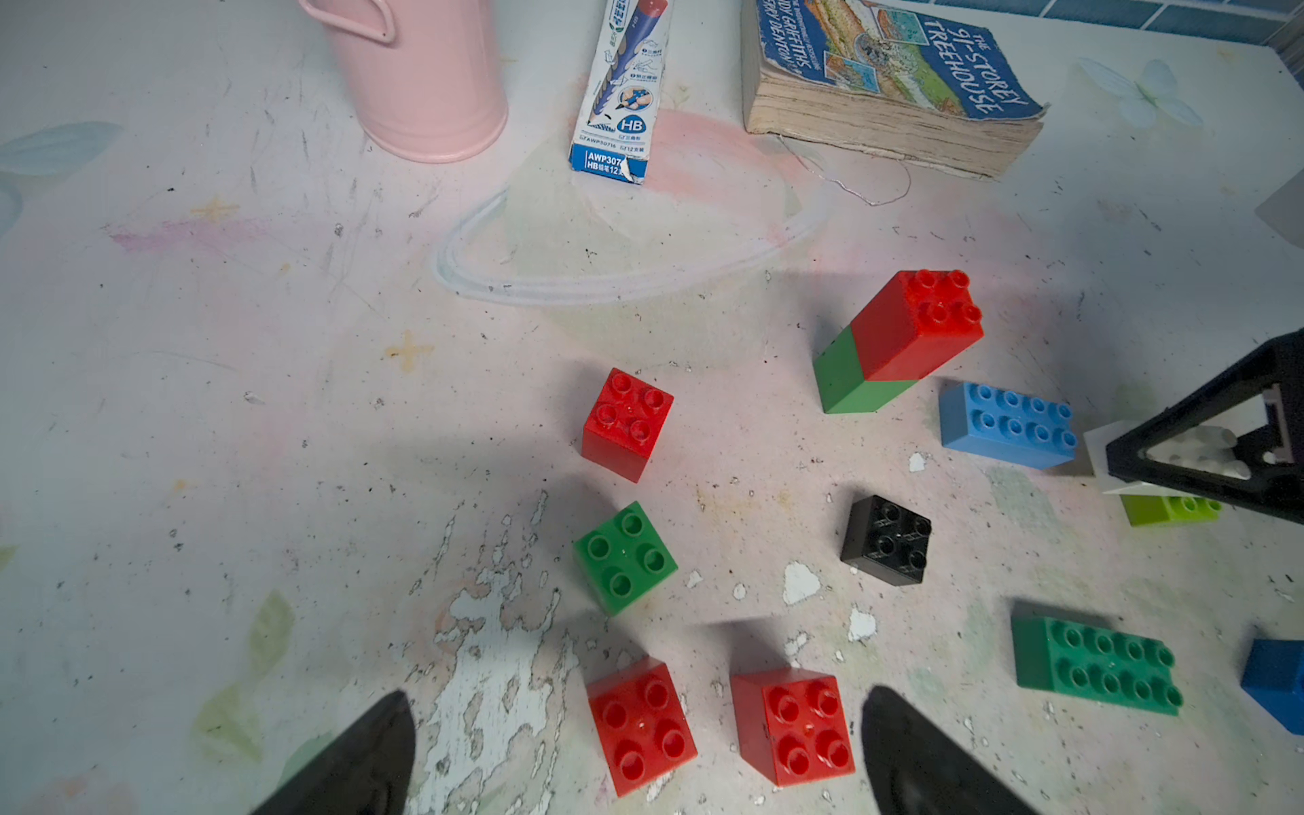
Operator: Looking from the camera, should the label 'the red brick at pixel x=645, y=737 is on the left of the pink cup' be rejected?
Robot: yes
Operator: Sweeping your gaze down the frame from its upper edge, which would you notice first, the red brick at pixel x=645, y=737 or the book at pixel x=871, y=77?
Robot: the book
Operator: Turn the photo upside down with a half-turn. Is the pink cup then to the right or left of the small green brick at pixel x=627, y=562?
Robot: right
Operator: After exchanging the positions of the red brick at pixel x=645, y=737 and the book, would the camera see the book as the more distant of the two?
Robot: no
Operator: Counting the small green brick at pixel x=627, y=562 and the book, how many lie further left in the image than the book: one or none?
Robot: one
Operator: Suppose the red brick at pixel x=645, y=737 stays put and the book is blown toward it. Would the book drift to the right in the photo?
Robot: no
